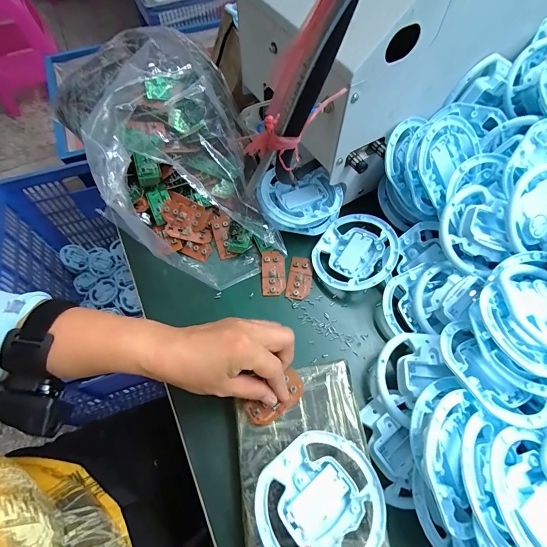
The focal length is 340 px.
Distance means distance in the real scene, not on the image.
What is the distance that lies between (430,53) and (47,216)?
120.2 cm

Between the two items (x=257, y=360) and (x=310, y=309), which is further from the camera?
(x=310, y=309)

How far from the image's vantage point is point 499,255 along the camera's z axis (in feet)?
1.21

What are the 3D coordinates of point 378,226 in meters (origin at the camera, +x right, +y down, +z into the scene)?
(0.135, -0.060, 0.432)

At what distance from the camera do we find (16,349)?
27.5 cm

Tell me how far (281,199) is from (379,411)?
0.28m

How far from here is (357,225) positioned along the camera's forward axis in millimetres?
443

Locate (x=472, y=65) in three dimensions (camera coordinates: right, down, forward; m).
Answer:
(0.230, -0.241, 0.390)

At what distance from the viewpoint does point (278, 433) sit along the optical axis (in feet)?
1.08

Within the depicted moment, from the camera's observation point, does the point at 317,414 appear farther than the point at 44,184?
No

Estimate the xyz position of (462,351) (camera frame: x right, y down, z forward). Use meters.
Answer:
(0.182, 0.075, 0.326)

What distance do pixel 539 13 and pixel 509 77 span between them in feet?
0.22

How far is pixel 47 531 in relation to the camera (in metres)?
0.20

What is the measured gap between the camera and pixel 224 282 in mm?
435

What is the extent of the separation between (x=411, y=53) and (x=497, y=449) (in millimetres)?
354

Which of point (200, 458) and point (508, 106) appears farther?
point (508, 106)

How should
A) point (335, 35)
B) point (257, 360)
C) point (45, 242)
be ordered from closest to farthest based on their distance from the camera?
1. point (335, 35)
2. point (257, 360)
3. point (45, 242)

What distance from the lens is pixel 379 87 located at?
0.33 m

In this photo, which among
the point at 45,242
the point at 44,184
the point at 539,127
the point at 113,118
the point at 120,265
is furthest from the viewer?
the point at 120,265

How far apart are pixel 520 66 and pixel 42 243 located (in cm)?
129.8

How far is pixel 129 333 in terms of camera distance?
29.7 centimetres

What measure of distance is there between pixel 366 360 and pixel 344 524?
161mm

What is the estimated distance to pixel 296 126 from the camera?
24.9 centimetres
